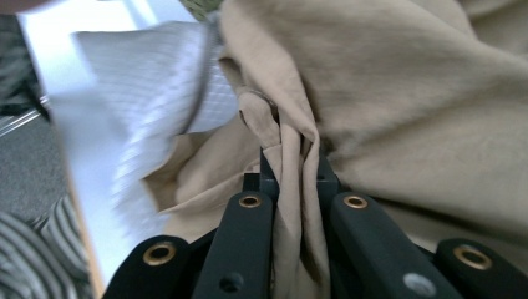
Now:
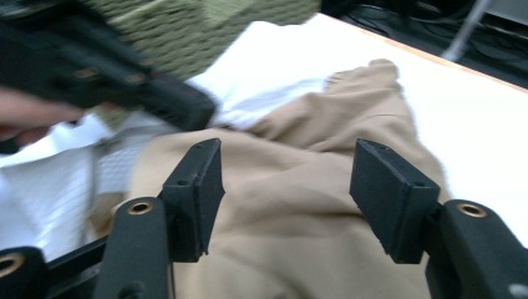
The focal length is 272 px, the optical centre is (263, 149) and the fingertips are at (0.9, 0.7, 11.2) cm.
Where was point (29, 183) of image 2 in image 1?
[114, 62]
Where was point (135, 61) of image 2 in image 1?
out of view
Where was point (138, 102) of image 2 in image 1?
out of view
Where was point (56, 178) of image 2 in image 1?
[155, 63]
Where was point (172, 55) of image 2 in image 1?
out of view
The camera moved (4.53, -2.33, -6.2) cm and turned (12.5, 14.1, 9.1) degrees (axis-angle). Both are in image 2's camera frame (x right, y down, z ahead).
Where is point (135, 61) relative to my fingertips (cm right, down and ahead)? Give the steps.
Same point in image 1: out of view, so can't triangulate
Estimated depth ≈ 14.3 cm
Right of the camera = (x − centre x) × depth ÷ focal length = (135 − 263) × 14.3 ÷ 272 = -6.7 cm
Down from the camera = (y − centre y) × depth ÷ focal length = (61 − 149) × 14.3 ÷ 272 = -4.6 cm
Offset = (right, down, depth) − fingertips = (-6.7, -4.6, 14.3) − (0.9, 0.7, 11.2) = (-7.6, -5.3, 3.1) cm
Between the fingers? no
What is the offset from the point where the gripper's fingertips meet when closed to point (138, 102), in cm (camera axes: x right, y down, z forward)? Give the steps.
Same point in image 1: out of view, so can't triangulate
Estimated depth ≈ 14.3 cm
Right of the camera = (x − centre x) × depth ÷ focal length = (138 − 263) × 14.3 ÷ 272 = -6.6 cm
Down from the camera = (y − centre y) × depth ÷ focal length = (102 − 149) × 14.3 ÷ 272 = -2.5 cm
Offset = (right, down, depth) − fingertips = (-6.6, -2.5, 14.3) − (0.9, 0.7, 11.2) = (-7.5, -3.2, 3.1) cm
Between the fingers? no
